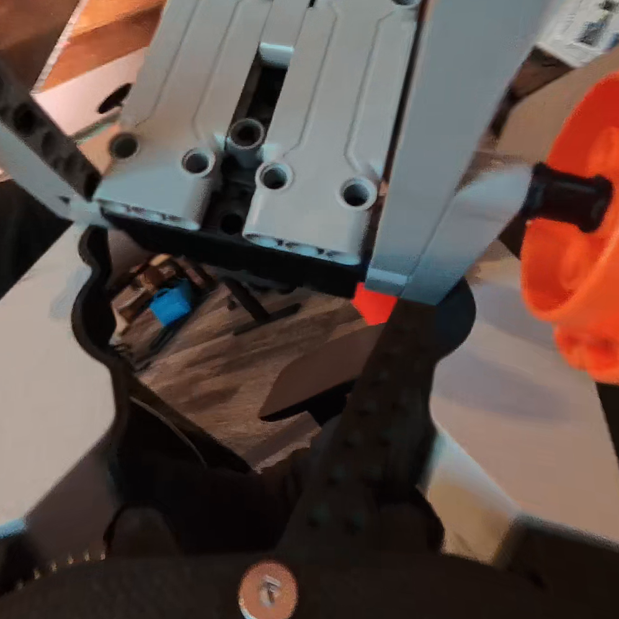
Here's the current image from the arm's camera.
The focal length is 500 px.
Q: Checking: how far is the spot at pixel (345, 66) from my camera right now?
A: around 94 mm
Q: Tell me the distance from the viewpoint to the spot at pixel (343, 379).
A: around 566 mm
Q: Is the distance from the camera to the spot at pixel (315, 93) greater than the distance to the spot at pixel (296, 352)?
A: no
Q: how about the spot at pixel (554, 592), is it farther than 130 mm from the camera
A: no
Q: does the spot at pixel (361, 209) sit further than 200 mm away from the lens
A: no
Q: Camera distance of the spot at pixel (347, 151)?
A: around 90 mm
